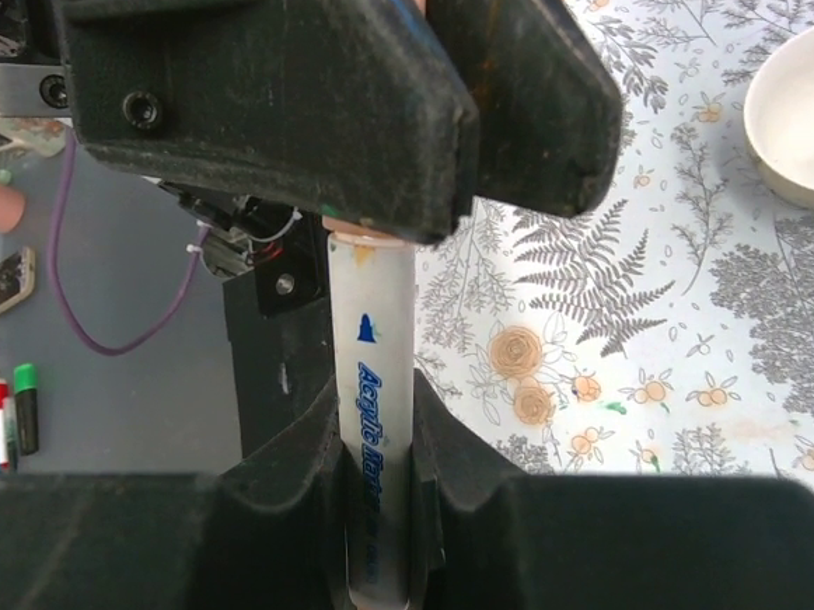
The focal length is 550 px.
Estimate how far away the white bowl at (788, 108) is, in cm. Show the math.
Actual span ≈ 9.5 cm
Edge pixels: (788, 41), (788, 201)
Span in the image = 201 − 41 = 160 px
Distance = focal length × actual span ÷ span in the image = 550 × 9.5 ÷ 160 = 32.7 cm
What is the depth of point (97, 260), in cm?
66.3
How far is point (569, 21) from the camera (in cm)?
6.0
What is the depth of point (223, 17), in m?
0.072
